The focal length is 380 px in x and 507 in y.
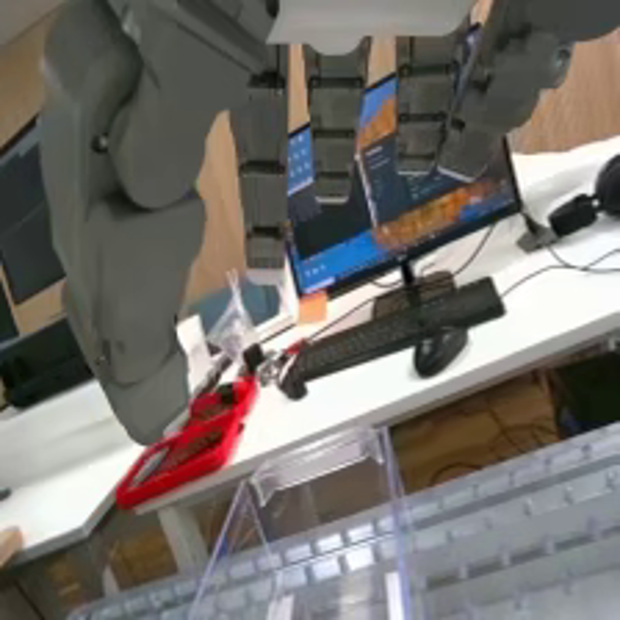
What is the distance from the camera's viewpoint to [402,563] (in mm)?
151

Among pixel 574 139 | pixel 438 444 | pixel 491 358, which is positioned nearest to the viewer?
pixel 491 358

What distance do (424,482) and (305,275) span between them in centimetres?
103.7

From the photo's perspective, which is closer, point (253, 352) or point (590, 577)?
point (590, 577)

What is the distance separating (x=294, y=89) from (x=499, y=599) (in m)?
2.65

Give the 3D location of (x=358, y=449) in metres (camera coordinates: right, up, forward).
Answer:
(0.029, -0.071, 0.252)

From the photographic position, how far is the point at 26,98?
2.79 meters

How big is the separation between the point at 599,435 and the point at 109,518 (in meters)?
0.76

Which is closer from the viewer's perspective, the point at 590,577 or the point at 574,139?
the point at 590,577

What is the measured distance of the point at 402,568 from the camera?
14.8 cm

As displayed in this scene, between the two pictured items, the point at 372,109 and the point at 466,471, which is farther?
the point at 466,471

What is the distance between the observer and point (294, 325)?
4.185 ft

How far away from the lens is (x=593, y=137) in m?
2.17

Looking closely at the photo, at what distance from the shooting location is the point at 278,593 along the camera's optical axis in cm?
25.5

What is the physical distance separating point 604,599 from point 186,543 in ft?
2.09

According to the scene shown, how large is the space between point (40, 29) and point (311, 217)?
2.97m

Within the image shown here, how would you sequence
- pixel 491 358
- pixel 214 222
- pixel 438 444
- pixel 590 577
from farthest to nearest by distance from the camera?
1. pixel 214 222
2. pixel 438 444
3. pixel 491 358
4. pixel 590 577

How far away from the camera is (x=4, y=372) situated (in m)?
1.00

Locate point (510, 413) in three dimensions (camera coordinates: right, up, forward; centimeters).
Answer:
(93.5, -37.8, 179.4)

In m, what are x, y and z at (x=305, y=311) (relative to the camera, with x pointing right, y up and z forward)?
(-0.021, -0.005, 0.950)

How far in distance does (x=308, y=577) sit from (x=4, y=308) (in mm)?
1327

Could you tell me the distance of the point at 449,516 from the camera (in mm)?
256

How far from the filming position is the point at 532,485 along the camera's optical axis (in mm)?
247
